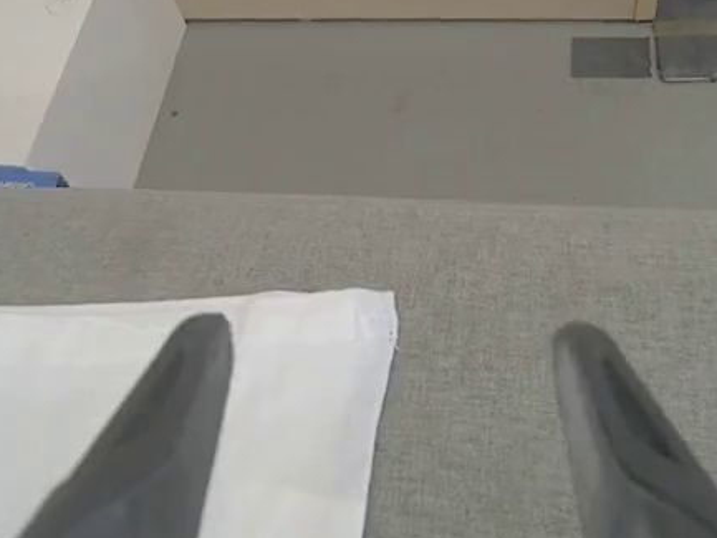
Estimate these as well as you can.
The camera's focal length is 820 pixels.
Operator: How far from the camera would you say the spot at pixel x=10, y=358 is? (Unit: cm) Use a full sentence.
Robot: The spot at pixel x=10, y=358 is at a depth of 27.0 cm.
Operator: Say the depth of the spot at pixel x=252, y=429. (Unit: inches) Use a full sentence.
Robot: The spot at pixel x=252, y=429 is at a depth of 9.5 in.
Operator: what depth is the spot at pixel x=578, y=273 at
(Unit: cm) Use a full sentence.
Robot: The spot at pixel x=578, y=273 lies at roughly 26.5 cm from the camera.
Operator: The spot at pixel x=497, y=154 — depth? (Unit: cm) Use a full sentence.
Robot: The distance from the camera to the spot at pixel x=497, y=154 is 69.0 cm.
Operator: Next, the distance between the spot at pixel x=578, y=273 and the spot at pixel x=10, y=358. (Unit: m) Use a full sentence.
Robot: The estimated distance from the spot at pixel x=10, y=358 to the spot at pixel x=578, y=273 is 0.190 m.
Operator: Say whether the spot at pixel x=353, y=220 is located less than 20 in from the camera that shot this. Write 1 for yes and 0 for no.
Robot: 1
